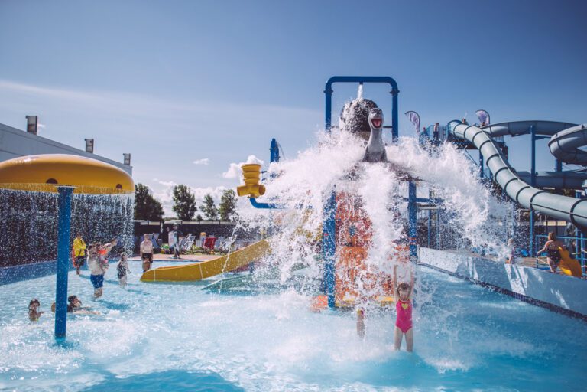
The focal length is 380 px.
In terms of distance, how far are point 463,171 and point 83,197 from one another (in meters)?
14.4

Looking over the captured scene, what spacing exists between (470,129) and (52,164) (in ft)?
52.7

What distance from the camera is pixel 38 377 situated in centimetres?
443

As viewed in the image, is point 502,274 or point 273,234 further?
point 273,234

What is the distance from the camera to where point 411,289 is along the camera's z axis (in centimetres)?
546

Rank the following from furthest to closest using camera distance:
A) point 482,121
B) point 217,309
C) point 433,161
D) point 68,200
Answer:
point 482,121 → point 217,309 → point 433,161 → point 68,200

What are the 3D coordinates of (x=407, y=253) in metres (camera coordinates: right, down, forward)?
(2.06, 1.02, 6.91)

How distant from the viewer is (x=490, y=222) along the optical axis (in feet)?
30.6

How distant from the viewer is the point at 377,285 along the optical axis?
7559 millimetres

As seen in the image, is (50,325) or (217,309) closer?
(50,325)

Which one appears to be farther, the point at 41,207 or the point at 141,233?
the point at 141,233

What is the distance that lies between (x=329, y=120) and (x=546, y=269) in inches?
347

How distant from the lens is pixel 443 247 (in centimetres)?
2125

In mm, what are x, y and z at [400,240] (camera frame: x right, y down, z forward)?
(2026, 850, 7301)

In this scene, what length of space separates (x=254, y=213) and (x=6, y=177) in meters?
4.93

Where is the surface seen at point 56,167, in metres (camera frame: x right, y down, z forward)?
(-2.99, -0.36, 4.85)

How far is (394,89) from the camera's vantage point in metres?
7.77

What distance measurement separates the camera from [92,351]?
5312mm

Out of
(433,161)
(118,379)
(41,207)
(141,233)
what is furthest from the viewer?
(141,233)

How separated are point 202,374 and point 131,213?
17.6 m

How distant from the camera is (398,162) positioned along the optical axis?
6.49 meters

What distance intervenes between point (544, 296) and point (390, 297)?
3.45 m

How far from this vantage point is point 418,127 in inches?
606
